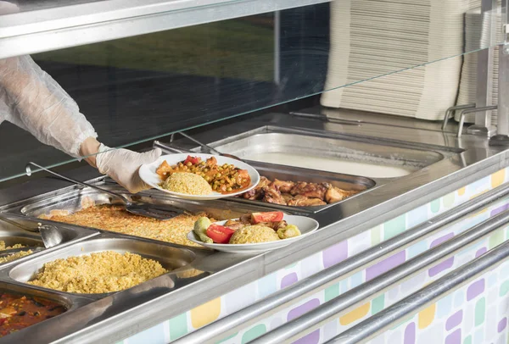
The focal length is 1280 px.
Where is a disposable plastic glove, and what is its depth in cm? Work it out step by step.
Pixel: (122, 164)
Edges: (81, 151), (150, 186)
Size in pixels = sqrt((150 - 81)^2 + (186 - 151)^2) = 77 px
True size: about 14.5 cm
Depth = focal length * true size / size in pixels = 1280 * 14.5 / 77 = 241.0 cm
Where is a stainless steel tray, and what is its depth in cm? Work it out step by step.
Pixel: (327, 147)
Edges: (211, 142), (444, 156)
Size in pixels = sqrt((444 - 211)^2 + (156 - 142)^2) = 233 px
True size: about 54.3 cm
Depth = focal length * true size / size in pixels = 1280 * 54.3 / 233 = 298.3 cm
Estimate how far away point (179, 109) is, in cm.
202.2
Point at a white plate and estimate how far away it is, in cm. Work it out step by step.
Pixel: (264, 246)
Edges: (187, 238), (316, 228)
Size in pixels = sqrt((316 - 187)^2 + (238 - 228)^2) = 129 px
True size: about 23.1 cm
Depth = focal length * true size / size in pixels = 1280 * 23.1 / 129 = 229.2 cm
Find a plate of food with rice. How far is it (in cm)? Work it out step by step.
Pixel: (252, 231)
Edges: (187, 236), (318, 224)
Size in pixels = sqrt((318 - 187)^2 + (236 - 224)^2) = 132 px
True size: about 22.8 cm
Depth = focal length * true size / size in pixels = 1280 * 22.8 / 132 = 221.1 cm
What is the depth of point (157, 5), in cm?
192.9
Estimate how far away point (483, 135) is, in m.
3.007
